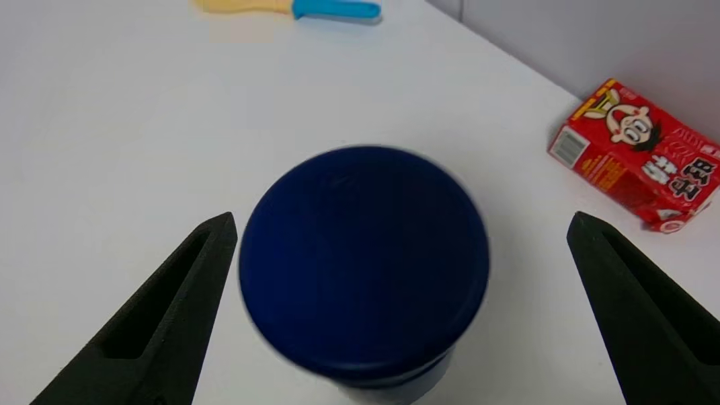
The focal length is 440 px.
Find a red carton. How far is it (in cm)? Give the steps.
Pixel: (643, 159)
Opposite edges: (579, 107), (708, 204)
Apparent span = √((708 - 579)² + (204 - 107)²) = 161 px
Real span ≈ 9.4 cm
Depth = focal length × real span / apparent span = 440 × 9.4 / 161 = 25.7 cm
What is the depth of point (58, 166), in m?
0.343
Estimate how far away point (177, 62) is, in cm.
38.6
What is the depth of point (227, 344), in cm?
27.3
